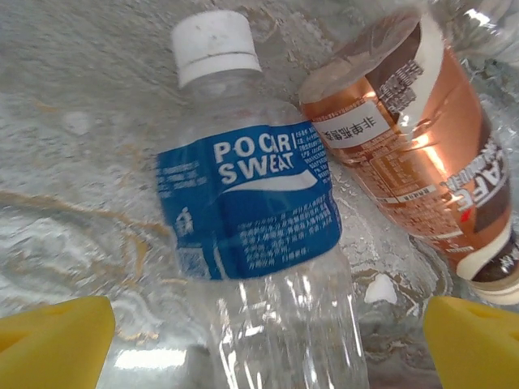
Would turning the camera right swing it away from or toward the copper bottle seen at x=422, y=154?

toward

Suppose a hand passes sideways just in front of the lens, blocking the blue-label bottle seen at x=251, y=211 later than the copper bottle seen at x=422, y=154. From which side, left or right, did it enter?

right

